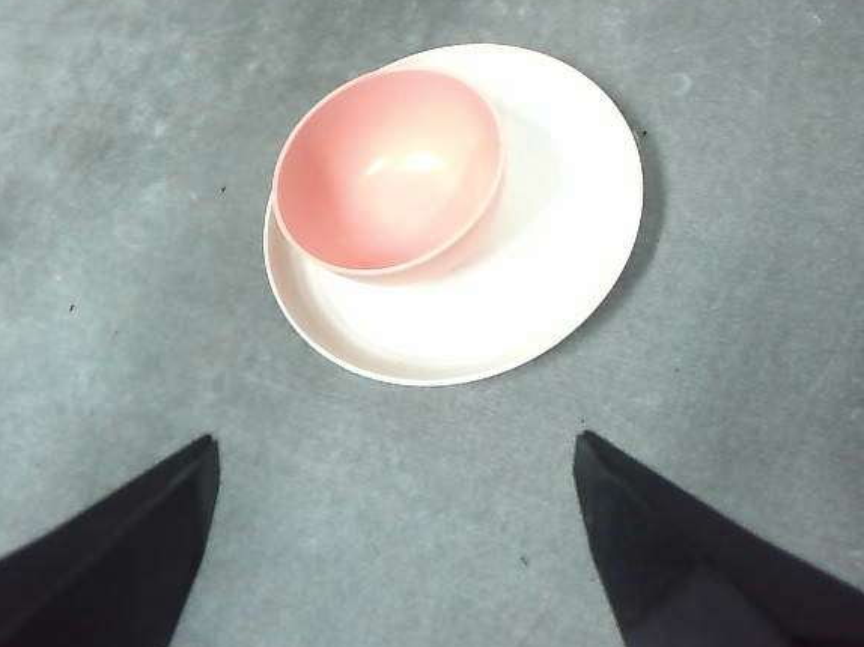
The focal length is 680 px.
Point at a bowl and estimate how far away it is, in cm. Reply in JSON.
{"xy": [386, 166], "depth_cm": 39.7}
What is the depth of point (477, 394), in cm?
33.6
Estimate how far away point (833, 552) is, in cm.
26.6
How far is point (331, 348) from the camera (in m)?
0.35
